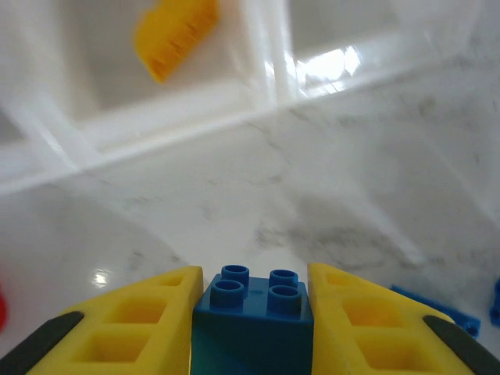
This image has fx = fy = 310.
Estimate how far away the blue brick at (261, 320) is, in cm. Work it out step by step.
Actual span: about 3.0 cm
Edge pixels: (192, 320), (312, 320)
Apparent span = 312 - 192 = 120 px
Distance from the camera = focal length * actual span / apparent span = 310 * 3.0 / 120 = 7.8 cm
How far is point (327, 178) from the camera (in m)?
0.207
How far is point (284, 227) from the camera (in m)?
0.204
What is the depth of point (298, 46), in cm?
21.3
